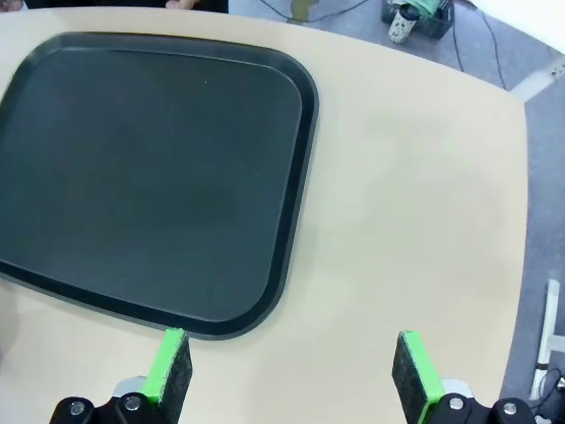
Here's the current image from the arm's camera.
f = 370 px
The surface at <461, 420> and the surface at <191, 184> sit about 0.277 m from each other.
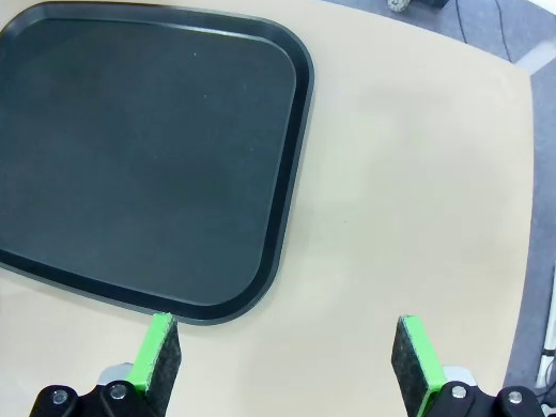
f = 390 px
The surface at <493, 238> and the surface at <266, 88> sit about 0.251 m from each other.
